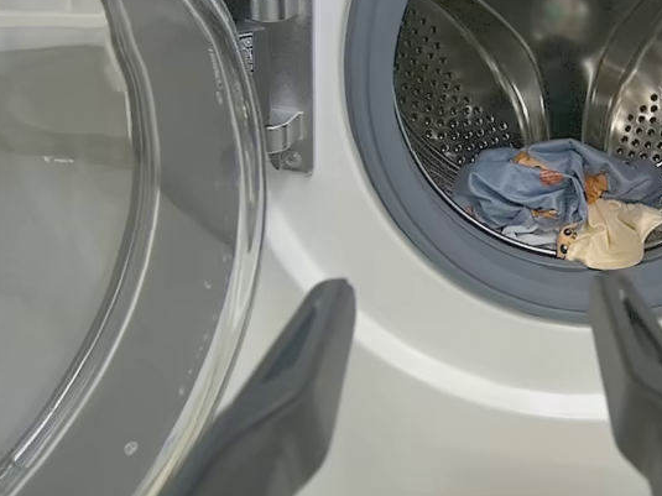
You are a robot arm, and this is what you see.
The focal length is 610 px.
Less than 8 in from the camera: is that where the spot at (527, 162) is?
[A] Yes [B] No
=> B
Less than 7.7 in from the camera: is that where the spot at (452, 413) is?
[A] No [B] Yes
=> A
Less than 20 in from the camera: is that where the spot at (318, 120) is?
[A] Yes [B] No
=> A
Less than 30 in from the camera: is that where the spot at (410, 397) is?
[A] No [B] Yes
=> B
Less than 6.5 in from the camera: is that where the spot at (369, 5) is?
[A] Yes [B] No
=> B
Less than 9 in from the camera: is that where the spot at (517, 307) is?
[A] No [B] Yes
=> A
